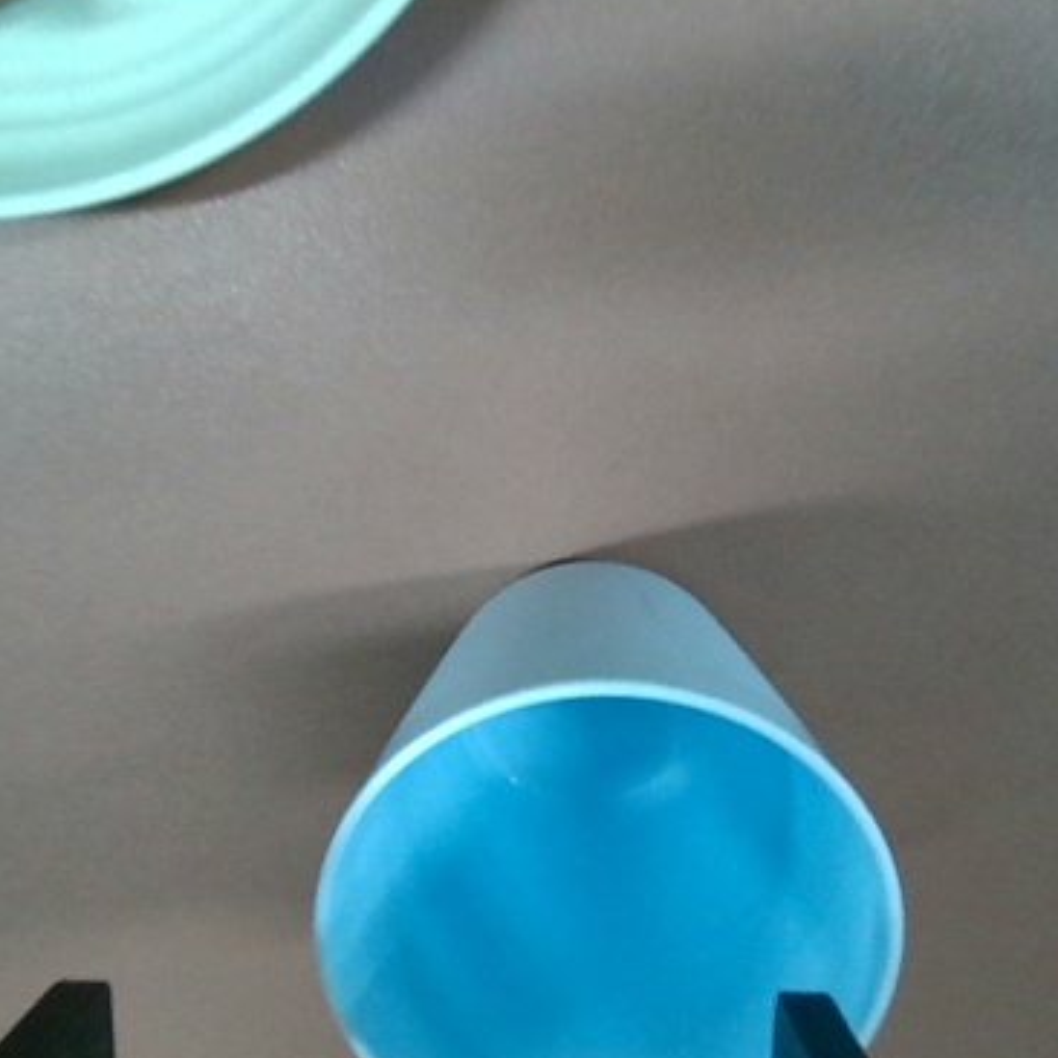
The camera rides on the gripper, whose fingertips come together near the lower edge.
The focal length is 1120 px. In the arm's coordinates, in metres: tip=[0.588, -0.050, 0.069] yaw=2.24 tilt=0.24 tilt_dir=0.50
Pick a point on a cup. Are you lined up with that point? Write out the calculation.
Cup: at (599, 848)
Going straight down, the gripper lands at: (446, 1040)
Offset right in the image: about 0.024 m
Offset up in the image: about -0.002 m
Image right, in the arm's axes = (cos(yaw), sin(yaw)) = (cos(2.24), sin(2.24)) = (-0.620, 0.784)
Image up, in the arm's axes = (-sin(yaw), cos(yaw)) = (-0.784, -0.620)
Move = offset right * image right + offset up * image up = 0.024 * (-0.620, 0.784) + (-0.002) * (-0.784, -0.620) = (-0.013, 0.020) m
Goal = tip + move = (0.588, -0.050) + (-0.013, 0.020) = (0.575, -0.030) m
Distance to move = sqrt((-0.013)^2 + 0.020^2) = 0.024 m
Lined up (within 0.02 m)? 0.024 >= 0.02, so no
